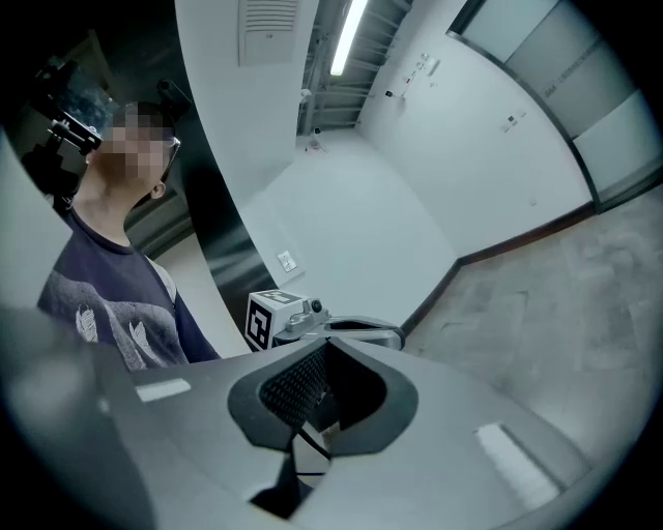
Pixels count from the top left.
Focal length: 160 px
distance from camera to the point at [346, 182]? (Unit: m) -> about 2.05 m
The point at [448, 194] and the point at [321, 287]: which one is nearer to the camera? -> the point at [321, 287]
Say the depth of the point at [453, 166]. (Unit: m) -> about 1.61 m
